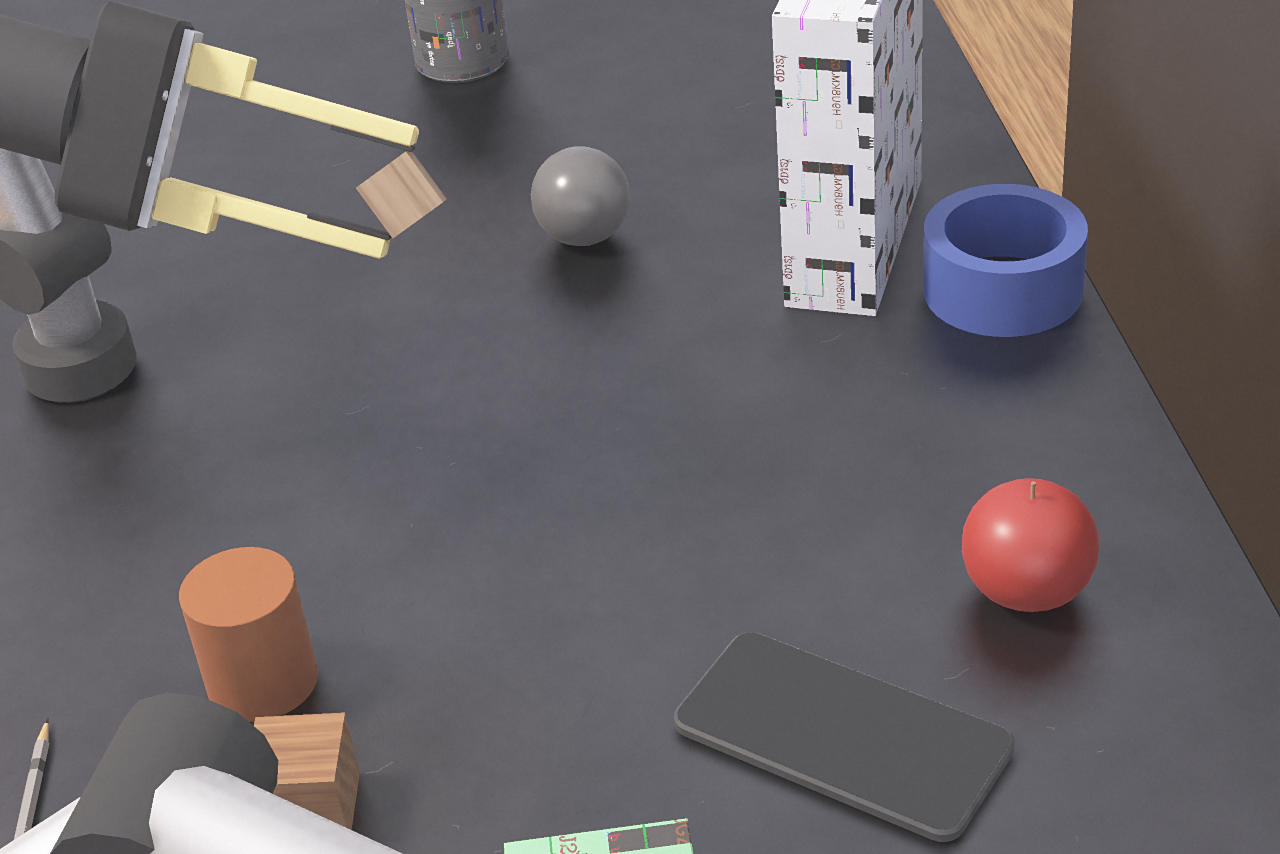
**Question:** Which is nearest the camera out of the ball at 580,196 and the block at 401,193?
**Answer:** The block.

**Question:** Which is nearest the camera out of the box at 846,145 and the surface at 1144,25?
**Answer:** The box at 846,145.

**Question:** Which is nearest the camera out of the surface at 853,775 and the surface at 1017,327?
**Answer:** The surface at 853,775.

**Question:** Which is nearest the camera out of the surface at 395,410 and the surface at 237,671?
**Answer:** The surface at 237,671.

**Question:** From the camera's point of view, is the surface at 557,503 more than 7 feet away? Reply YES or NO.
**Answer:** NO.

**Question:** Looking at this photo, what's the depth of the surface at 111,316?
**Answer:** 4 feet.

